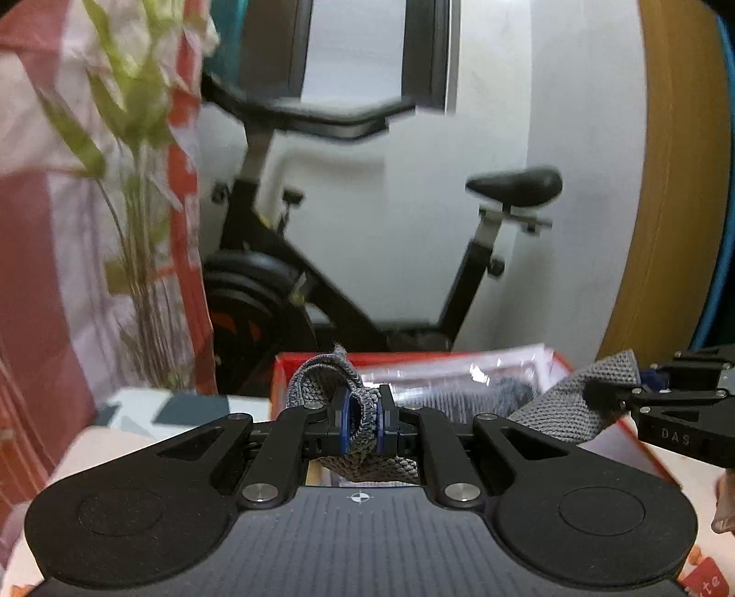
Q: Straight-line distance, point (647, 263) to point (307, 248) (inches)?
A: 35.7
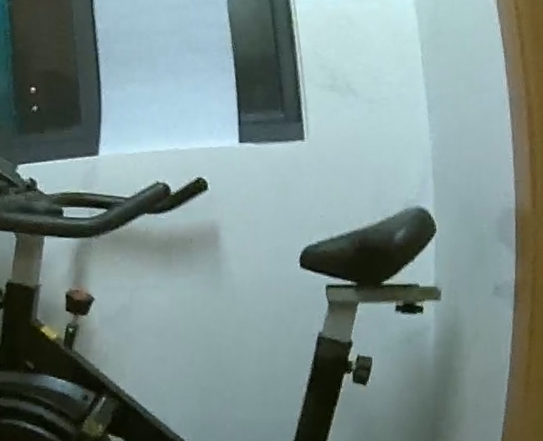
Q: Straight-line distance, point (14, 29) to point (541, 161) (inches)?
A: 52.6
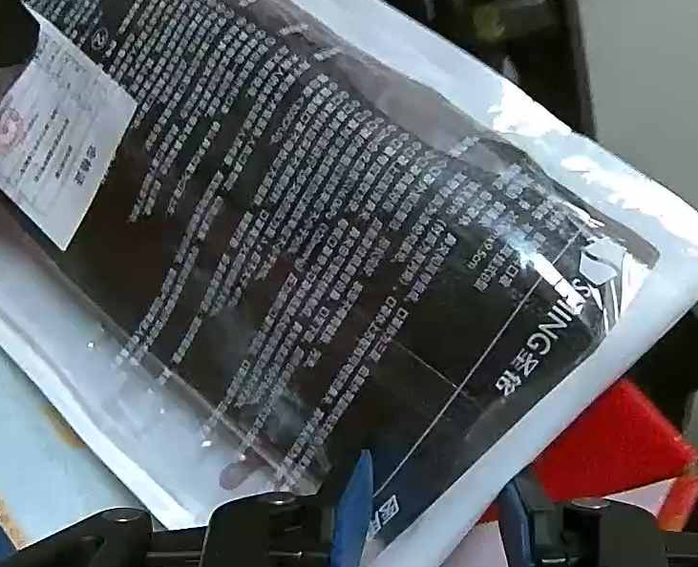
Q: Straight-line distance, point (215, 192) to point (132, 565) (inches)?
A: 4.2
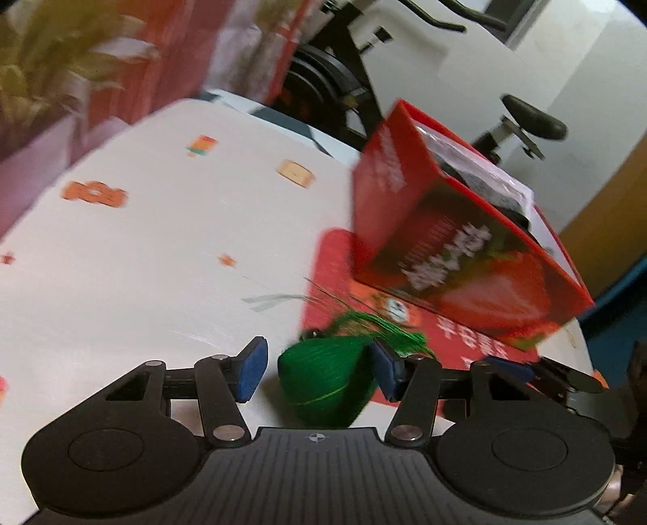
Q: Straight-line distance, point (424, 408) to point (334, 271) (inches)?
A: 8.0
